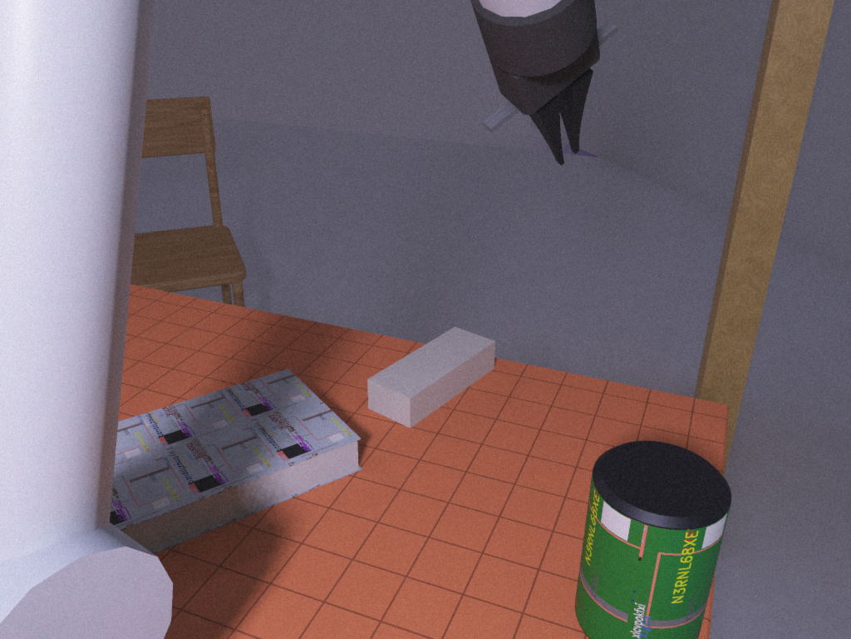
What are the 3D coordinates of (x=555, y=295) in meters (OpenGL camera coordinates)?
(0.518, 0.094, -3.004)

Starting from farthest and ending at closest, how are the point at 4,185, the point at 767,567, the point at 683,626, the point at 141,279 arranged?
the point at 141,279 > the point at 767,567 > the point at 683,626 > the point at 4,185

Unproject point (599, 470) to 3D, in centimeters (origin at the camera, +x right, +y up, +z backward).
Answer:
(9.7, -8.4, -42.0)

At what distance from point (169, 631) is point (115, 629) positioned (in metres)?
0.161

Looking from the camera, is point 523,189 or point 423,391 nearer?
point 423,391

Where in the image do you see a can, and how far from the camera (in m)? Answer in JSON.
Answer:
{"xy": [650, 542], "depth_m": 0.391}

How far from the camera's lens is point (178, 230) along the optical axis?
2.314 meters

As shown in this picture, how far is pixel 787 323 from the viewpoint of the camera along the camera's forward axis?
280.4 centimetres

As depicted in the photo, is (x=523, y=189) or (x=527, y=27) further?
(x=523, y=189)

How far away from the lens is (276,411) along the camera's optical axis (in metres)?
0.612

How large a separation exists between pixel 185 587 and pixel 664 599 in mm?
294

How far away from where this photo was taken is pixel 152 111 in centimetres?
214.2

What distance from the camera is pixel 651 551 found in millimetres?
393

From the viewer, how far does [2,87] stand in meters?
0.241

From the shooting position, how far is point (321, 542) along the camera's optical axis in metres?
0.522

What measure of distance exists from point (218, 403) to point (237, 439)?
0.184ft

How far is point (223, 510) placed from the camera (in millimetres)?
532

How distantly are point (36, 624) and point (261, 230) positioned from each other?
11.395 ft
